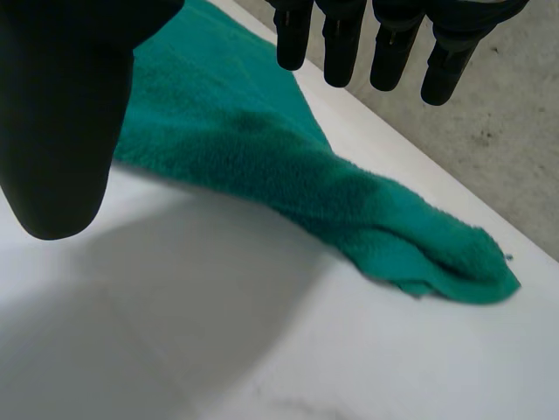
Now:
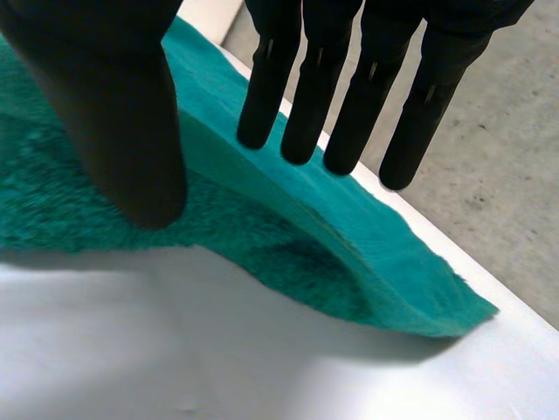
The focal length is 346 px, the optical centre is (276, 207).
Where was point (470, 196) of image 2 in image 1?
[477, 131]
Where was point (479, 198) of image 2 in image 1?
[487, 133]
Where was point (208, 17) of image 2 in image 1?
out of view
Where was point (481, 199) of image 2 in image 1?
[489, 135]
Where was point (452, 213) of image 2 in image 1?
[457, 151]
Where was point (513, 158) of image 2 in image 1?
[527, 88]
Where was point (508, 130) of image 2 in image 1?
[525, 54]
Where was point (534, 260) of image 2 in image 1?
[538, 195]
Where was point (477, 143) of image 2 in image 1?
[487, 71]
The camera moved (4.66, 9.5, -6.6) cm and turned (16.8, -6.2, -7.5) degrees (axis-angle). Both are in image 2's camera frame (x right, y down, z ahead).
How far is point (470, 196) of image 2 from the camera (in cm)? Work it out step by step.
In image 1: (477, 131)
Lens distortion: small
Corrected for the turn = (477, 131) rotated by (-16.8, 6.2, 7.5) degrees = (530, 263)
Parallax in y = 263 - 196 = 67 px
Pixels from centre = 263 - 207 = 56 px
Depth = (focal length * move down - pixels from centre * move ahead) / parallax = (346 * 9.5 - 56 * (-6.6)) / 67 = (3287 - (-369.6)) / 67 = 3656.6 / 67 = 54.6 cm
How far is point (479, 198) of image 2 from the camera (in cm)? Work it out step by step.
In image 1: (487, 133)
Lens distortion: small
Corrected for the turn = (487, 133) rotated by (-16.8, 6.2, 7.5) degrees = (542, 266)
Parallax in y = 266 - 198 = 68 px
Pixels from centre = 266 - 207 = 59 px
Depth = (focal length * move down - pixels from centre * move ahead) / parallax = (346 * 9.5 - 59 * (-6.6)) / 68 = (3287 - (-389.4)) / 68 = 3676.4 / 68 = 54.1 cm
